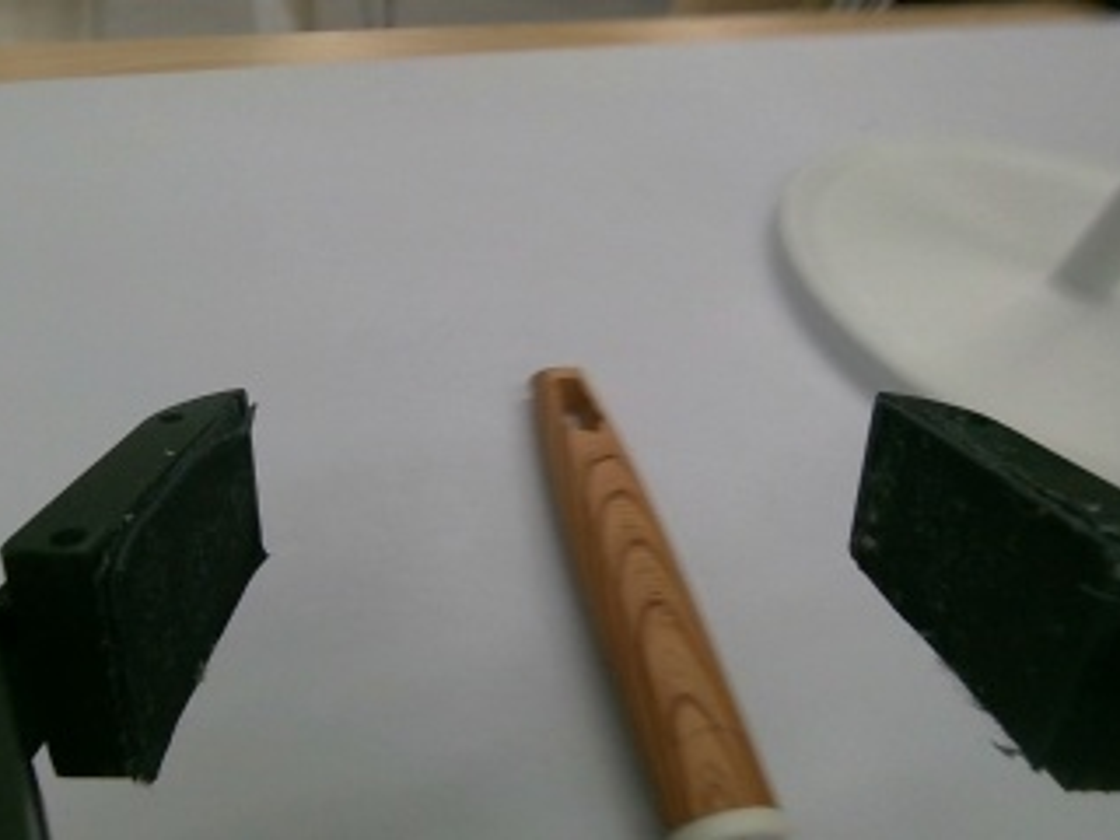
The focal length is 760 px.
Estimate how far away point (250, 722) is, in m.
0.151
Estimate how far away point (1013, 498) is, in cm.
7.7
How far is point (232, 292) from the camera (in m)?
0.241
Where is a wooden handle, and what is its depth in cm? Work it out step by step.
Pixel: (638, 593)
Opposite edges: (594, 630), (691, 591)
Apparent span = sqrt((691 - 594)^2 + (630 - 591)^2) = 105 px
Physical span: about 2.2 cm
Depth = focal length * physical span / apparent span = 760 * 2.2 / 105 = 15.9 cm
